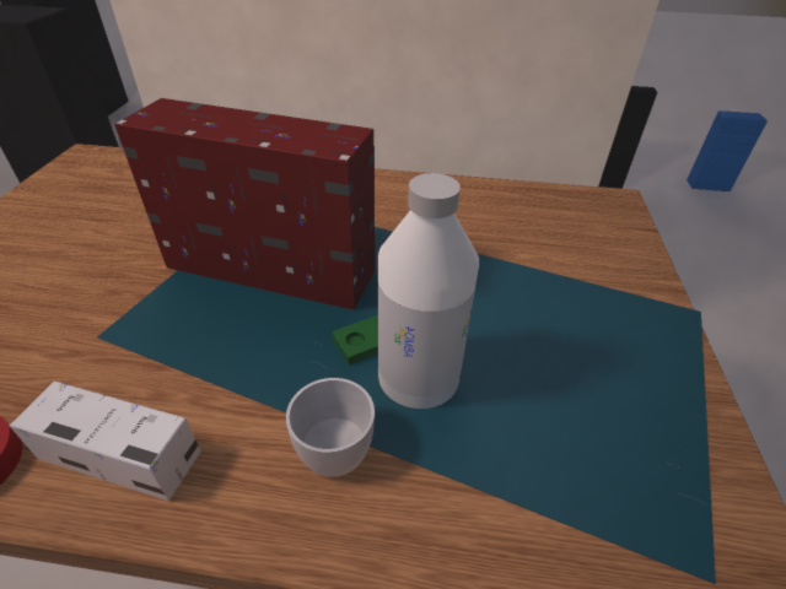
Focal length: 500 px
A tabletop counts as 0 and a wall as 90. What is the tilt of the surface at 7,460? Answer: About 90 degrees.
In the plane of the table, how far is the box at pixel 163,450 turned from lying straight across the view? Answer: About 16 degrees.
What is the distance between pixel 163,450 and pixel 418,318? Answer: About 17.8 centimetres.
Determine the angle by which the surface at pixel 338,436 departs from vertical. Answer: About 90 degrees.
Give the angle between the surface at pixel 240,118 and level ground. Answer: About 0 degrees.
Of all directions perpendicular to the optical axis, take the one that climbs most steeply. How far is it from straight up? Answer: About 42 degrees.
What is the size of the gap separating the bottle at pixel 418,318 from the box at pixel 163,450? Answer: About 13.9 centimetres.
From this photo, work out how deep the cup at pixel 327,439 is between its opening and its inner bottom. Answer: About 3.9 centimetres.
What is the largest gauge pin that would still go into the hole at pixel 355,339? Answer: About 1.7 centimetres.
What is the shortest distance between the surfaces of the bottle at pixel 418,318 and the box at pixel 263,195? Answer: About 6.1 centimetres.
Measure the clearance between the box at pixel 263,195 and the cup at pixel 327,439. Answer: About 11.3 centimetres.
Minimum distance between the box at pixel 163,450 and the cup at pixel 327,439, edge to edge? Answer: About 6.5 centimetres.
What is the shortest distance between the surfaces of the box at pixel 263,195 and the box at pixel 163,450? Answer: About 16.9 centimetres.
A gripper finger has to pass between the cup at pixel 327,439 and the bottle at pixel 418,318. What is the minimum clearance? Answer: About 3.0 centimetres.
